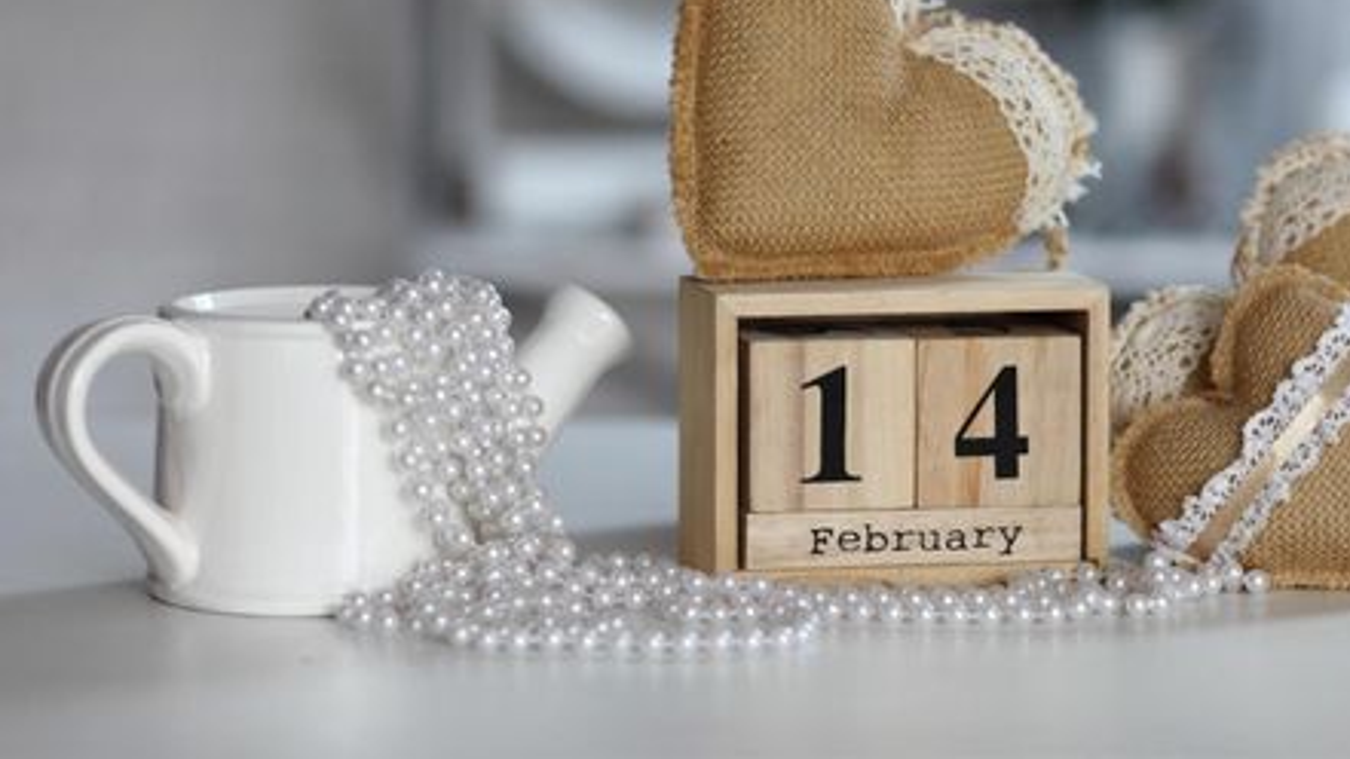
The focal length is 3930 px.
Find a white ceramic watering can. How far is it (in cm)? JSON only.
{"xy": [277, 448], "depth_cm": 97.9}
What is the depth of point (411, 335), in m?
0.993
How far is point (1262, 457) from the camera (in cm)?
102.8
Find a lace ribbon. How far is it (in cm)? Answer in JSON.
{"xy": [1287, 439], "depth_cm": 102.9}
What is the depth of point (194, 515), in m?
0.990
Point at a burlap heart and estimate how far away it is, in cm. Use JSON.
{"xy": [852, 99], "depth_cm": 103.1}
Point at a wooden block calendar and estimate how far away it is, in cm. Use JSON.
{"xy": [892, 426], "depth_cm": 101.7}
